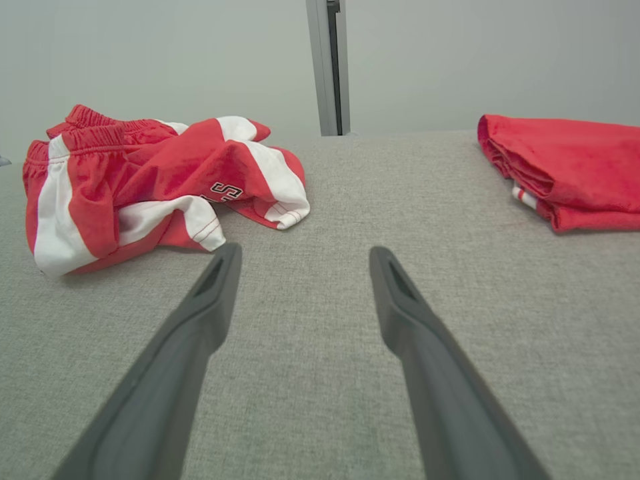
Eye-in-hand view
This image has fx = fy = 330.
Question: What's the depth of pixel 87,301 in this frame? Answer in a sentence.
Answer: It's about 21.4cm away.

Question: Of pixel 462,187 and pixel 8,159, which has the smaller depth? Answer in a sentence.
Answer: I'd say pixel 462,187.

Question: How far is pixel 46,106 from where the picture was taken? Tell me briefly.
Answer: 76.2cm.

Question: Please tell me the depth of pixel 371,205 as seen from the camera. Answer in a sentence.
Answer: The depth is 26.0cm.

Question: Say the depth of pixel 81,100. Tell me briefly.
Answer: 73.7cm or so.

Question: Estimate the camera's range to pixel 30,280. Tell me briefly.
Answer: Somewhere near 23.8cm.

